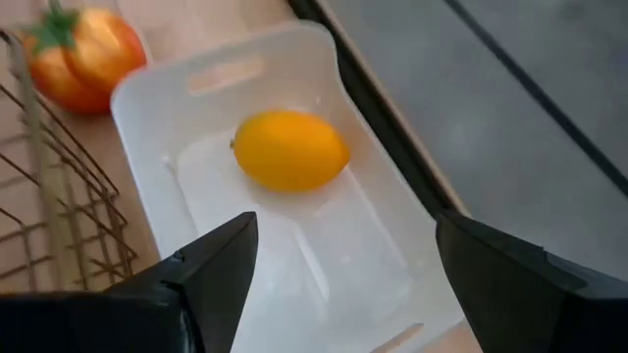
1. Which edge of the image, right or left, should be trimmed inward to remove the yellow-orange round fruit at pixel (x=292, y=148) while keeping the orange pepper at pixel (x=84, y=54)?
right
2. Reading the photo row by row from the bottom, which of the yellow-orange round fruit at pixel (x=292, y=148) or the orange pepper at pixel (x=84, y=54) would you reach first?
the yellow-orange round fruit
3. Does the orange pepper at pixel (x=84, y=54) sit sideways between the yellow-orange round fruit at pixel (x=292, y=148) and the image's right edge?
no
